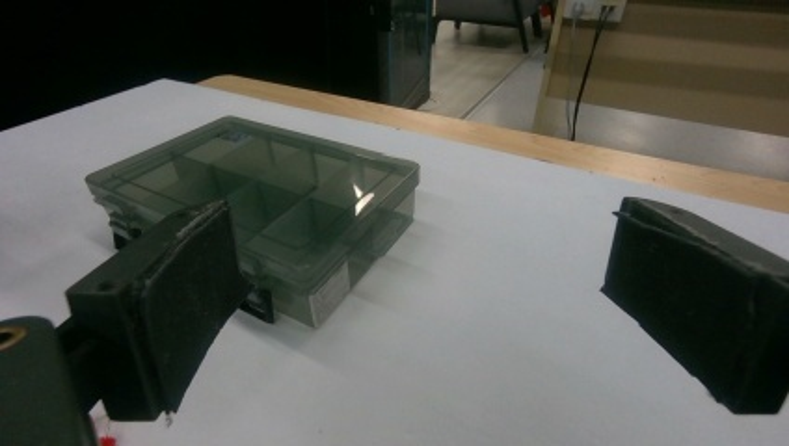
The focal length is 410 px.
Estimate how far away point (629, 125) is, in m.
2.058
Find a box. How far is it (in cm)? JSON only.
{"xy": [317, 192], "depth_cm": 27.3}
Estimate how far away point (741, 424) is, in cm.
18.9
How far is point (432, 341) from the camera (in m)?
0.229
